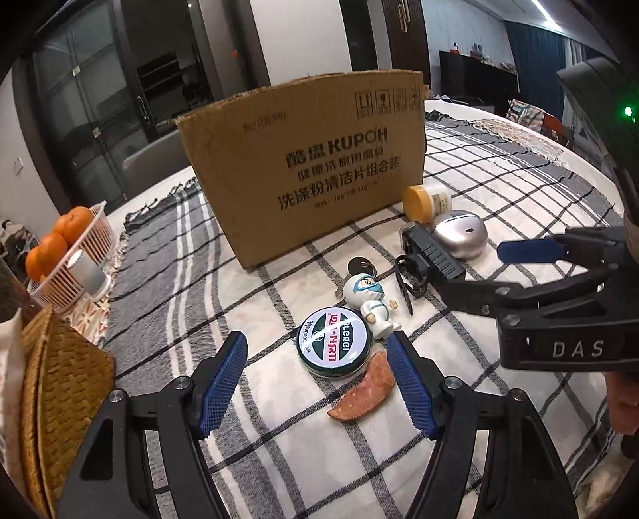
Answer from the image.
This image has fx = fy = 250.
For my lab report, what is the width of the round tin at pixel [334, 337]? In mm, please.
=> It measures about 47 millimetres.
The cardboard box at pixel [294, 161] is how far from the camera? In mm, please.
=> Somewhere near 179 millimetres.
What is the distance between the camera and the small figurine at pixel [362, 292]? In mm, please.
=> I'd say 165 millimetres.
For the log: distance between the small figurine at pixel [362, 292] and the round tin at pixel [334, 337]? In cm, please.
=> Looks like 3.7 centimetres.
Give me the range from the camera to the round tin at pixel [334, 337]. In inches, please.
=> The depth is 6.0 inches.
